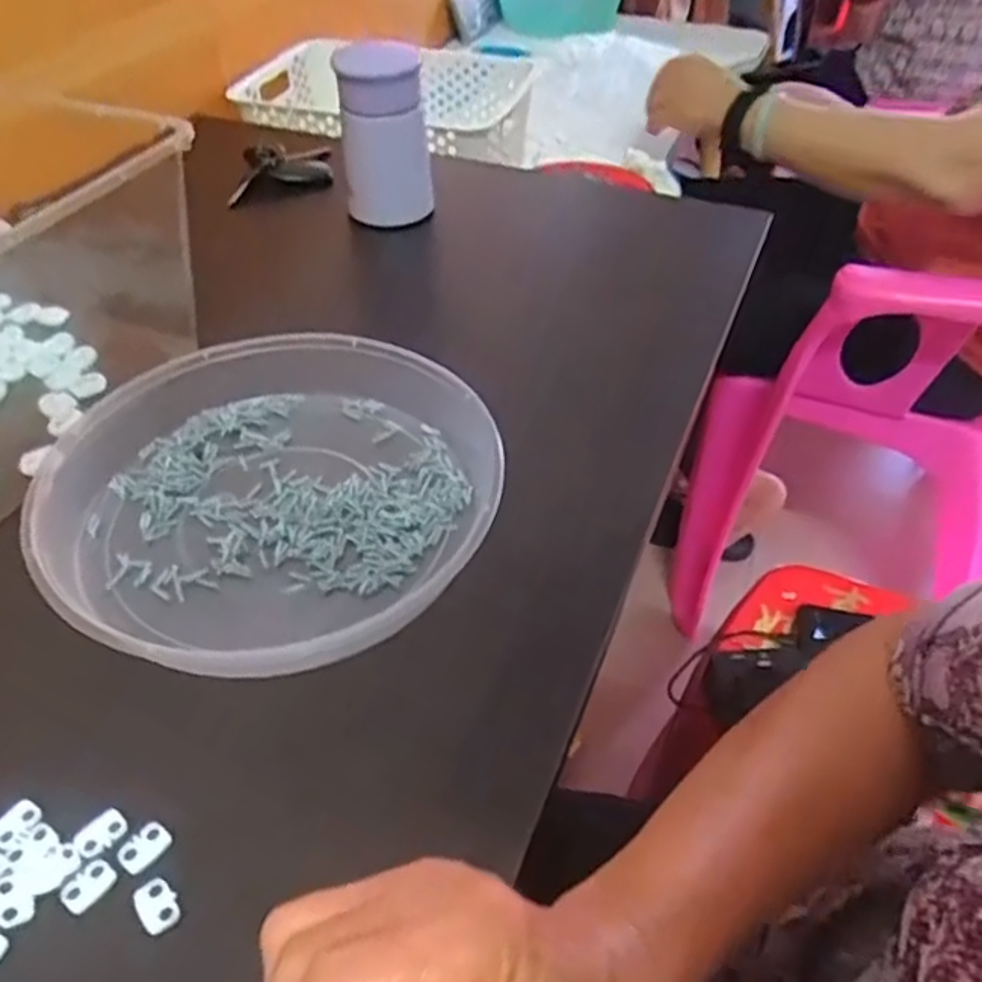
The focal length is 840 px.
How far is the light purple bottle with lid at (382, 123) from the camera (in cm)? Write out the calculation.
Edge pixels: (373, 39), (394, 229)
Actual size ≈ 15.2 cm
Apparent size = sqrt((394 - 373)^2 + (229 - 39)^2) = 191 px
Depth = focal length * actual size / apparent size = 840 * 15.2 / 191 = 66.8 cm
